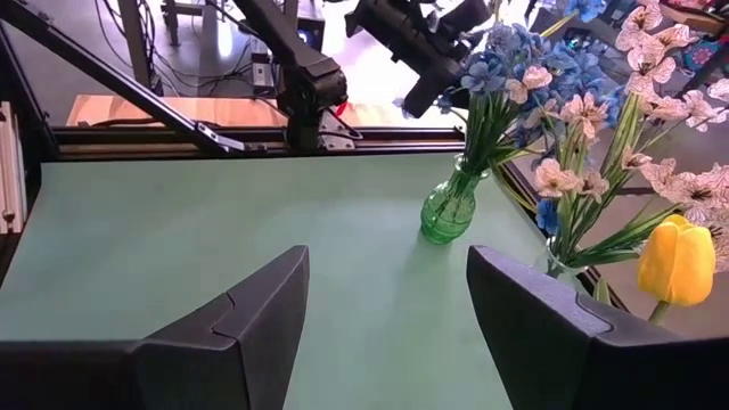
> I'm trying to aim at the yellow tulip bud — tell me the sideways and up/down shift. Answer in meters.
0.140 meters right / 0.035 meters down
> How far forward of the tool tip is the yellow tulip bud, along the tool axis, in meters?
Around 0.059 meters
